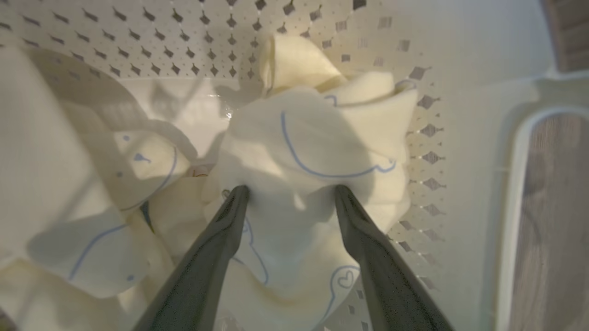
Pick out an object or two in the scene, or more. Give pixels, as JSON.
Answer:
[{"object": "cream garment", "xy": [318, 137]}]

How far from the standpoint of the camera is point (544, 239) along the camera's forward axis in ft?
0.983
